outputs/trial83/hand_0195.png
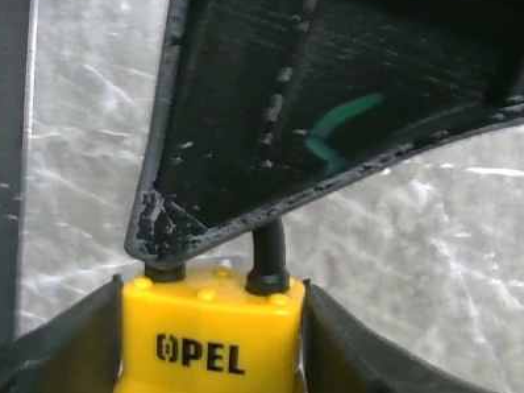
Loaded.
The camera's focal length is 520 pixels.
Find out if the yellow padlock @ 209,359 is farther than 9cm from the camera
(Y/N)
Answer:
Y
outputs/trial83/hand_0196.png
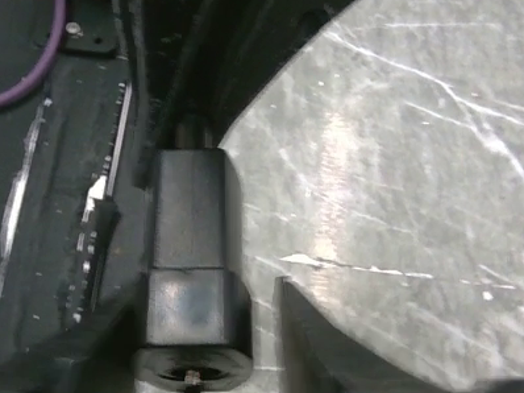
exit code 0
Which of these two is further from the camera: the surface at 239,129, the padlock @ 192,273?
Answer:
The surface at 239,129
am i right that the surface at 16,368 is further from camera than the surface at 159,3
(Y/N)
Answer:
N
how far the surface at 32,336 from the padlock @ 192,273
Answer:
30.4cm
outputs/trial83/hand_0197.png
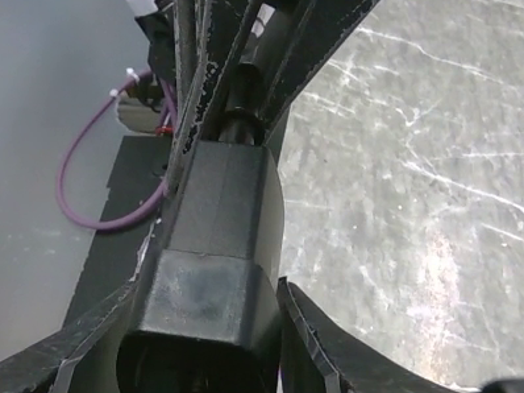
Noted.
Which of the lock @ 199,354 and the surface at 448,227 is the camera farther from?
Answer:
The surface at 448,227
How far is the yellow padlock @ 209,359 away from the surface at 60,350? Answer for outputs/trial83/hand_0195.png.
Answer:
3.8cm
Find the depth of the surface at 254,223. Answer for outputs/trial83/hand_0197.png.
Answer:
9.2cm
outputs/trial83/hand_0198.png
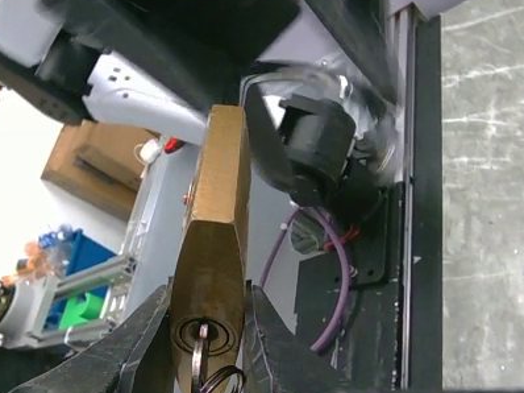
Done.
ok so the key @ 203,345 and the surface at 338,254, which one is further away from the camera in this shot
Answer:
The surface at 338,254
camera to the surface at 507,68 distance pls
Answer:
54.6cm
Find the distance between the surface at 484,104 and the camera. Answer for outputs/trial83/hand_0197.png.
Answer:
51.8cm
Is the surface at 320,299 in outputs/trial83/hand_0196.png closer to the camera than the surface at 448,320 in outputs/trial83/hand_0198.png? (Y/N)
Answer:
Y
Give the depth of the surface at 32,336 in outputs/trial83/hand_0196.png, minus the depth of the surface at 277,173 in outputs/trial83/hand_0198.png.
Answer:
14.2cm
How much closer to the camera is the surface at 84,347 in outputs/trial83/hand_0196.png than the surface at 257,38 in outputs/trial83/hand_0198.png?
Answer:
14.6cm
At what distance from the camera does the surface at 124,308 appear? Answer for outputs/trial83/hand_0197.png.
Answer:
11.7cm
